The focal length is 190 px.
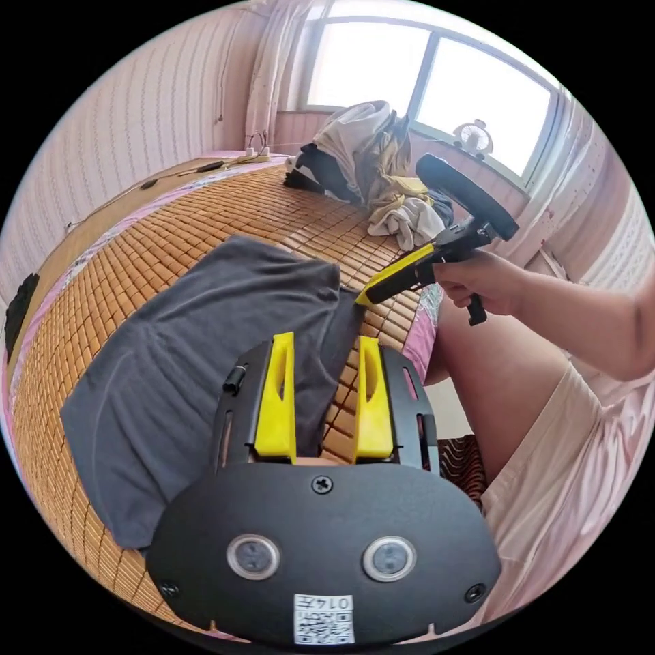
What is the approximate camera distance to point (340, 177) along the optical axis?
45.3 cm

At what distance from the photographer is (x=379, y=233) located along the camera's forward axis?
410 mm

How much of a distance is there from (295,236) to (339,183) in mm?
288

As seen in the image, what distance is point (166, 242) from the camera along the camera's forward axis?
31.5cm

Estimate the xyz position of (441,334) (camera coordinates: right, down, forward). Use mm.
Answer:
(212, -1, 325)

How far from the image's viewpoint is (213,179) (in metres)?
0.564

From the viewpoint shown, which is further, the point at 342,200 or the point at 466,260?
the point at 342,200

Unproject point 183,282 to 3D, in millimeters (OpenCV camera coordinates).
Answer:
(-241, -88, 257)

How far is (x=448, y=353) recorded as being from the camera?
1.002 ft

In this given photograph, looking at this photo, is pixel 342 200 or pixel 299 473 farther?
pixel 342 200

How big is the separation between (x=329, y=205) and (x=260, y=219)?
21.2cm

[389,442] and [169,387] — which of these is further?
[169,387]

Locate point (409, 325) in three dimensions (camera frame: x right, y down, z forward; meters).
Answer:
(0.125, -0.015, 0.282)

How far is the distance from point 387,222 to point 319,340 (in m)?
0.352

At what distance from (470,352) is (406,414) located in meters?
0.270

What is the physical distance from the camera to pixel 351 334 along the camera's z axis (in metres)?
0.249

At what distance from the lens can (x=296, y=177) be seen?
0.509 m

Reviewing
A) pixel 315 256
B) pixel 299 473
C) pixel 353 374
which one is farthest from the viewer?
pixel 315 256

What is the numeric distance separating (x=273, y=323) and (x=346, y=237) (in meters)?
0.267

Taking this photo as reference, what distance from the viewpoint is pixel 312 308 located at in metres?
0.262

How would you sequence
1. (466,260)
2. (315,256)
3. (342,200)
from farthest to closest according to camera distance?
(342,200) → (315,256) → (466,260)

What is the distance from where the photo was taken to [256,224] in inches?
14.89

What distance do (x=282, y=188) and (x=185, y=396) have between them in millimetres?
660
